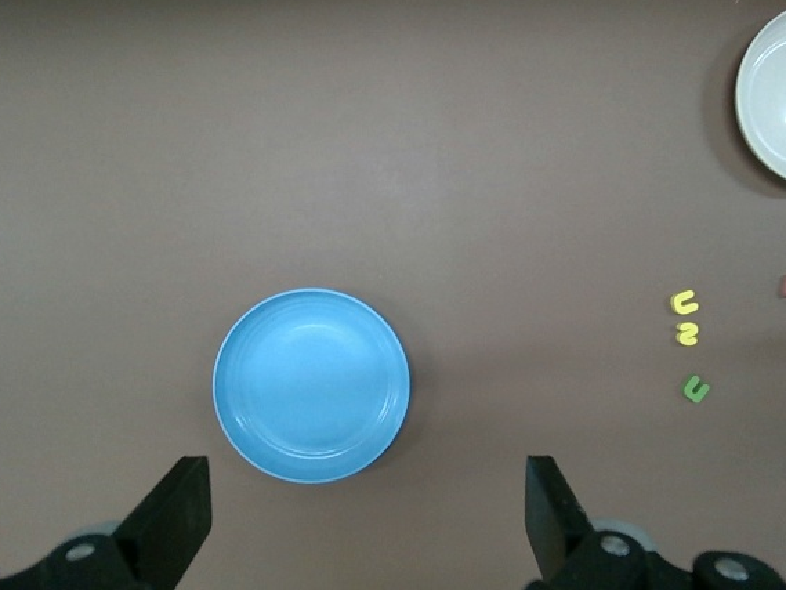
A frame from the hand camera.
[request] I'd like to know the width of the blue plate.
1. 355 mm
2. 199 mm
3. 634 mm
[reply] 2
